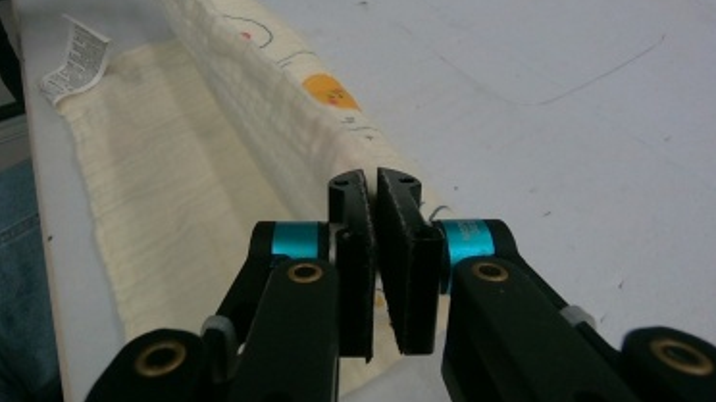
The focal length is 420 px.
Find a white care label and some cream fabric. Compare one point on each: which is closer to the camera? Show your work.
White care label: at (79, 72), depth ≈ 29.6 cm
Cream fabric: at (166, 137), depth ≈ 25.9 cm
Depths: 25.9 < 29.6
Closer to the camera: cream fabric
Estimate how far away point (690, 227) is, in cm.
18.8
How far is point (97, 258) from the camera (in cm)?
20.9
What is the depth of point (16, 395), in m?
0.306
